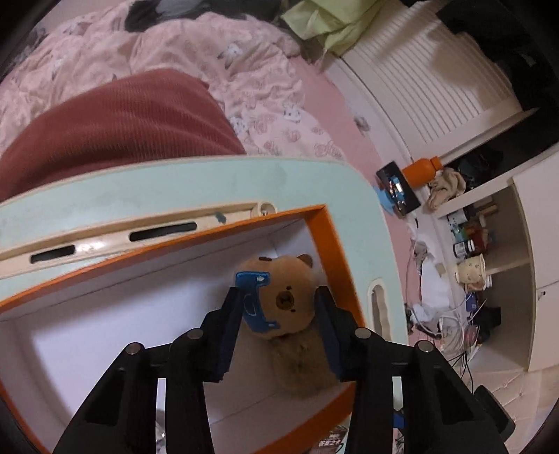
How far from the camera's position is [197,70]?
1.076 feet

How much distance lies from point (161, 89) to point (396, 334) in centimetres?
38.6

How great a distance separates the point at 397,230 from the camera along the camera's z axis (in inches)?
23.40

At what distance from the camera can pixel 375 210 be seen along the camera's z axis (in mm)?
239

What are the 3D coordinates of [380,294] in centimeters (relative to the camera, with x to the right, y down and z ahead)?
(11.2, 6.4, 21.4)

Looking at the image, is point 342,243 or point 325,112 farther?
point 325,112

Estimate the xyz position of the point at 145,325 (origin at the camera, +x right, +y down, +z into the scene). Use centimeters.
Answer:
(-8.5, 5.7, 11.0)

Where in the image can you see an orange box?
[330,241]

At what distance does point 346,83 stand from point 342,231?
81.8cm

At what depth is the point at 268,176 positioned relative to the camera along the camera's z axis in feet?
0.589

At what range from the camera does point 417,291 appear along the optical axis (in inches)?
22.03

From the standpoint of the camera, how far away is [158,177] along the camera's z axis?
13.4 cm

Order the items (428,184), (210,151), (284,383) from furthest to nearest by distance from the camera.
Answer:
(428,184), (210,151), (284,383)

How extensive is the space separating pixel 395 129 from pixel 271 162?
2.239ft

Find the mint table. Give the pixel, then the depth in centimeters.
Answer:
[189,185], 14.6 centimeters

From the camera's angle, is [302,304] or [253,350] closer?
[302,304]

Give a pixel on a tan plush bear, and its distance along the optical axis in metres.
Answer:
(290, 304), 0.116 metres

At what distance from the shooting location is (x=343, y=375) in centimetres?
6.3

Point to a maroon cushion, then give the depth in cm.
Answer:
(115, 119), 11.9 cm

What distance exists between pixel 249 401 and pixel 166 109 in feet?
0.846

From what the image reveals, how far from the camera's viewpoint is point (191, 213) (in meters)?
0.138
